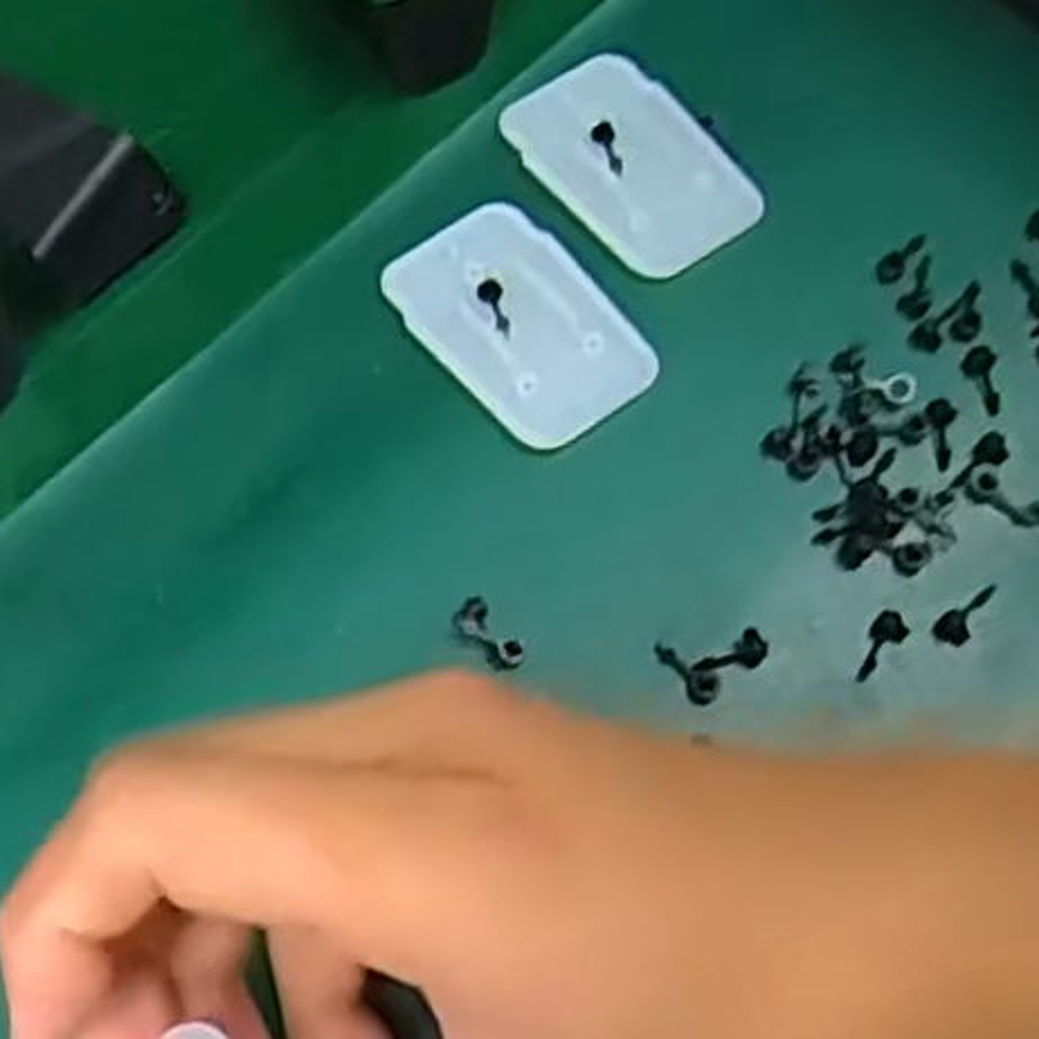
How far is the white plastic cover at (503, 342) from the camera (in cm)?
37.7
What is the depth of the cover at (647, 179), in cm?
39.5
